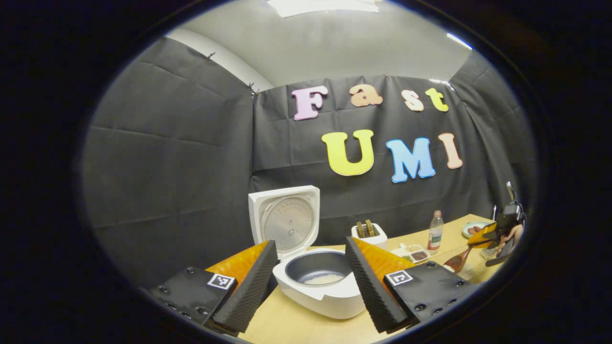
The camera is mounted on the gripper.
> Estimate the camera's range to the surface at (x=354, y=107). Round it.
The depth is 97 cm.
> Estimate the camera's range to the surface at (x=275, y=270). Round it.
The depth is 39 cm.
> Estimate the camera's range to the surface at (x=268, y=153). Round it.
The depth is 110 cm.
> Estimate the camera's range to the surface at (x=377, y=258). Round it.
The depth is 9 cm.
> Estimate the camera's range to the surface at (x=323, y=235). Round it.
The depth is 94 cm.
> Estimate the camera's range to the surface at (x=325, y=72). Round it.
The depth is 220 cm.
